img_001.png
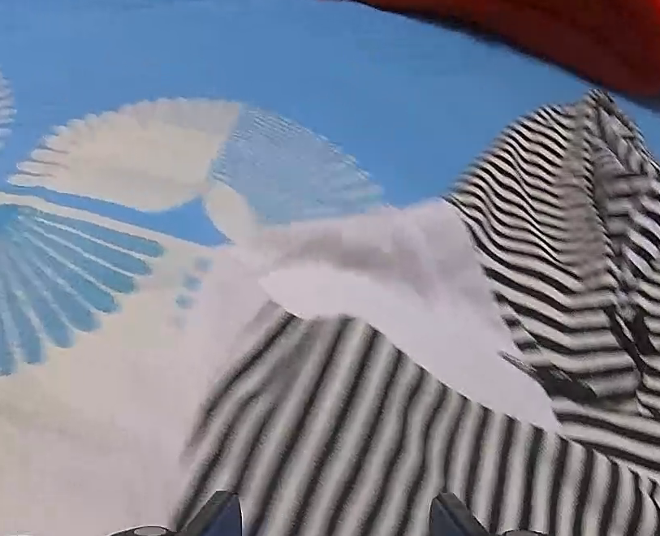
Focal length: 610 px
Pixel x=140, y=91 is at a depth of 467 mm.
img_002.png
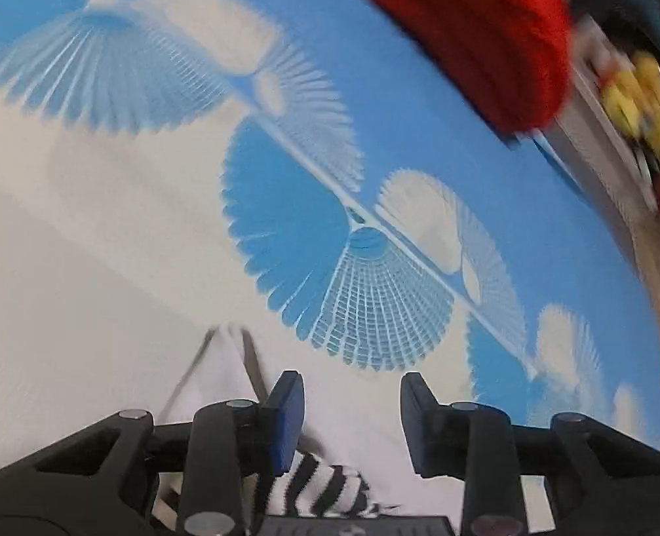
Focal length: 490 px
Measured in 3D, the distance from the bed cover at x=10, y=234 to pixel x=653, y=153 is 1790 mm.
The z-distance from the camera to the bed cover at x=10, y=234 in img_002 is 240 mm.
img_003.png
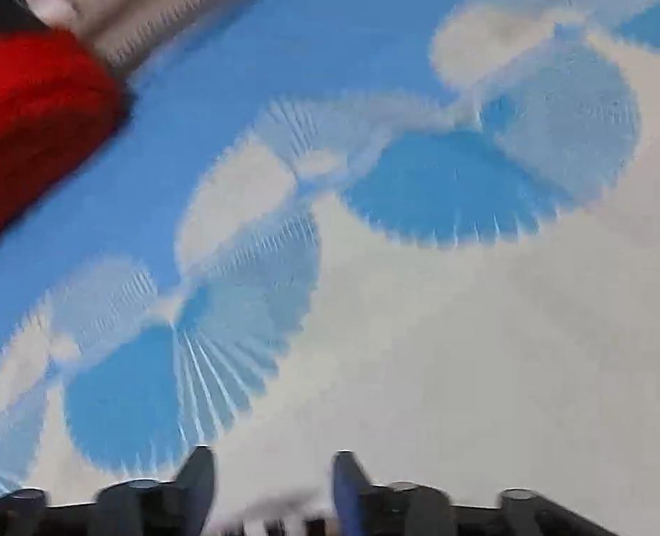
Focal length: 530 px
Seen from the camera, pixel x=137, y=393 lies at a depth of 385 mm.
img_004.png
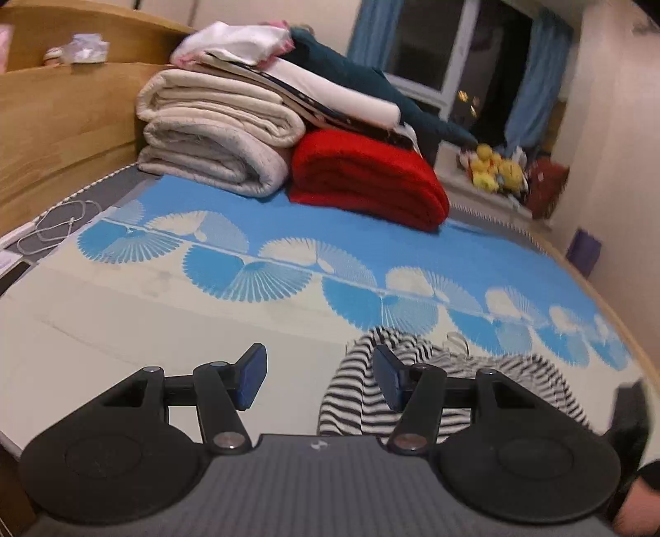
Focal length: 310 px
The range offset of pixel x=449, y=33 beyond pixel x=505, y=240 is 375 mm.
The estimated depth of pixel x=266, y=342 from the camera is 492 mm.
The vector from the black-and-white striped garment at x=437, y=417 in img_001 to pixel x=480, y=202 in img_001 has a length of 169 mm.
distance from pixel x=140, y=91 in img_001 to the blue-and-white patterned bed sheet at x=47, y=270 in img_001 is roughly 201 mm
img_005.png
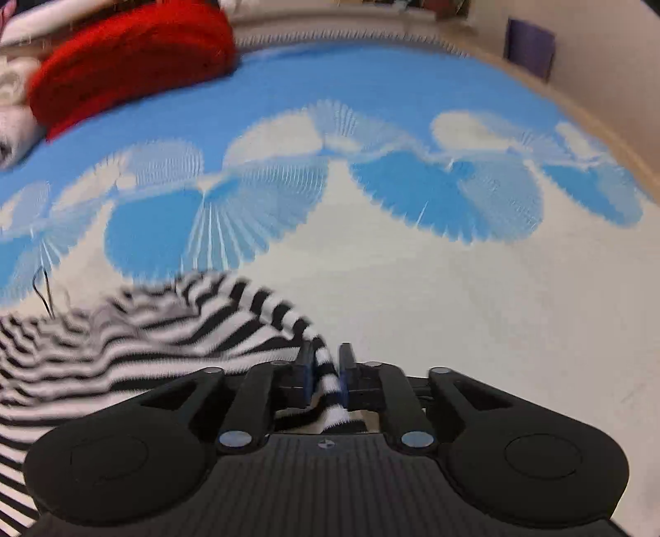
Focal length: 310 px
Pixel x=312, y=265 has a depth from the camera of 268 mm.
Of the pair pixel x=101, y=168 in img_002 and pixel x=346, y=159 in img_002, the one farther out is pixel x=346, y=159 in img_002.
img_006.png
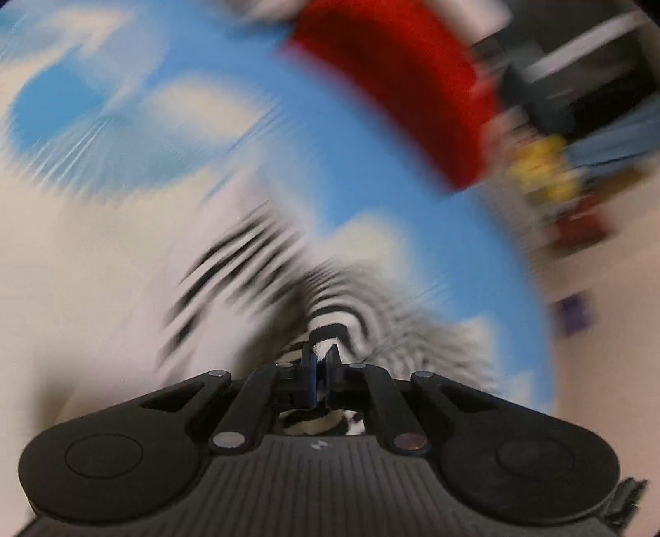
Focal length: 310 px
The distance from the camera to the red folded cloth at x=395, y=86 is 545 mm.
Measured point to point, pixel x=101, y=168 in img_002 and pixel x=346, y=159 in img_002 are 262 mm apart.
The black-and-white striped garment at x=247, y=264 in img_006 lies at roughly 288 mm from the camera.
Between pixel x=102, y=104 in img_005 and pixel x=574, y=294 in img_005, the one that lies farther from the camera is pixel x=102, y=104 in img_005.
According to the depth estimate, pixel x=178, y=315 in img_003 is 424 mm from the camera.
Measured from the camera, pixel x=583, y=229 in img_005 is 297 mm away.
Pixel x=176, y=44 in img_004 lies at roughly 922 mm from the camera.
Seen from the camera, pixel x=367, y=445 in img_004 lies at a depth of 58 mm.
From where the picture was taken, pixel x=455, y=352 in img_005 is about 215 mm away.
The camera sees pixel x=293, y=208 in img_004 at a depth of 979 mm.
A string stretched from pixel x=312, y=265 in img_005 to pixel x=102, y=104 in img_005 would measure 778 mm.
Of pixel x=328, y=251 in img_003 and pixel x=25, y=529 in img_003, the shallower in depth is pixel x=25, y=529 in img_003.
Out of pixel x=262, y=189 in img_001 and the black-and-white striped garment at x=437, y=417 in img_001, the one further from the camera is pixel x=262, y=189 in img_001.
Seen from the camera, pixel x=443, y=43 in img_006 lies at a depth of 461 mm.
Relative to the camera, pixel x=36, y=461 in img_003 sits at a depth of 392 mm.
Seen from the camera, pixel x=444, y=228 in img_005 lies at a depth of 293 mm.
